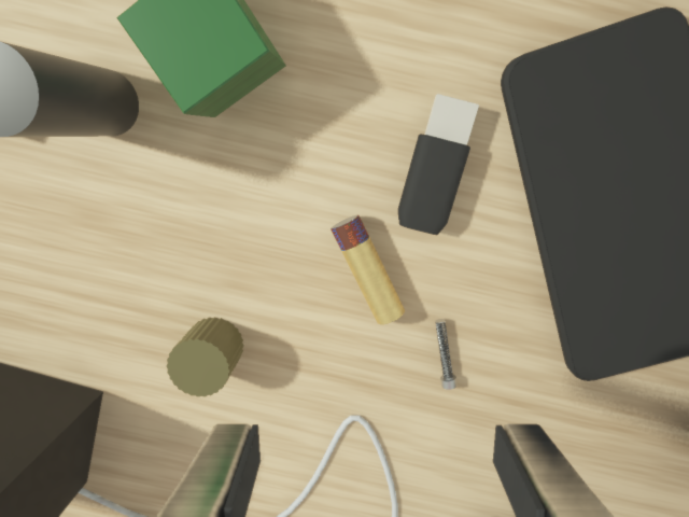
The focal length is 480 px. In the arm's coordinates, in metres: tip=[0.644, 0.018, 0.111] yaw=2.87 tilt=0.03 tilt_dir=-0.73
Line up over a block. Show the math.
Block: pixel (202, 50)
Going straight down, the gripper lands at: (370, 301)
Error right in the picture ≈ -0.059 m
Error up in the picture ≈ 0.102 m
Picture right, in the arm's axes = (cos(yaw), sin(yaw)) = (cos(2.87), sin(2.87)) = (-0.963, 0.268)
Picture up, in the arm's axes = (-sin(yaw), cos(yaw)) = (-0.268, -0.963)
Move = error right × picture right + error up × picture up = -0.059 × (-0.963, 0.268) + 0.102 × (-0.268, -0.963) = (0.029, -0.114) m
Target = tip + move = (0.644, 0.018) + (0.029, -0.114) = (0.673, -0.096) m
Length of the move = √(0.029² + (-0.114)²) = 0.118 m
Already lined up (within 0.02 m)? 0.118 ≥ 0.02, so no
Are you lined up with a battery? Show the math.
Battery: pixel (368, 269)
Going straight down, the gripper lands at: (370, 301)
Error right in the picture ≈ -0.001 m
Error up in the picture ≈ 0.015 m
Picture right, in the arm's axes = (cos(yaw), sin(yaw)) = (cos(2.87), sin(2.87)) = (-0.963, 0.268)
Picture up, in the arm's axes = (-sin(yaw), cos(yaw)) = (-0.268, -0.963)
Move = error right × picture right + error up × picture up = -0.001 × (-0.963, 0.268) + 0.015 × (-0.268, -0.963) = (-0.003, -0.015) m
Target = tip + move = (0.644, 0.018) + (-0.003, -0.015) = (0.641, 0.003) m
Length of the move = √((-0.003)² + (-0.015)²) = 0.015 m
Lined up (within 0.02 m)? 0.015 < 0.02, so yes
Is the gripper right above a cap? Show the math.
Cap: pixel (206, 357)
Going straight down, the gripper lands at: (370, 301)
Error right in the picture ≈ -0.073 m
Error up in the picture ≈ -0.021 m
Picture right, in the arm's axes = (cos(yaw), sin(yaw)) = (cos(2.87), sin(2.87)) = (-0.963, 0.268)
Picture up, in the arm's axes = (-sin(yaw), cos(yaw)) = (-0.268, -0.963)
Move = error right × picture right + error up × picture up = -0.073 × (-0.963, 0.268) + (-0.021) × (-0.268, -0.963) = (0.076, 0.001) m
Target = tip + move = (0.644, 0.018) + (0.076, 0.001) = (0.720, 0.019) m
Length of the move = √(0.076² + 0.001²) = 0.076 m
Lined up (within 0.02 m)? 0.076 ≥ 0.02, so no
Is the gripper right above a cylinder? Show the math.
Cylinder: pixel (61, 96)
Going straight down, the gripper lands at: (370, 301)
Error right in the picture ≈ -0.102 m
Error up in the picture ≈ 0.086 m
Picture right, in the arm's axes = (cos(yaw), sin(yaw)) = (cos(2.87), sin(2.87)) = (-0.963, 0.268)
Picture up, in the arm's axes = (-sin(yaw), cos(yaw)) = (-0.268, -0.963)
Move = error right × picture right + error up × picture up = -0.102 × (-0.963, 0.268) + 0.086 × (-0.268, -0.963) = (0.075, -0.110) m
Target = tip + move = (0.644, 0.018) + (0.075, -0.110) = (0.719, -0.092) m
Length of the move = √(0.075² + (-0.110)²) = 0.133 m
Lined up (within 0.02 m)? 0.133 ≥ 0.02, so no
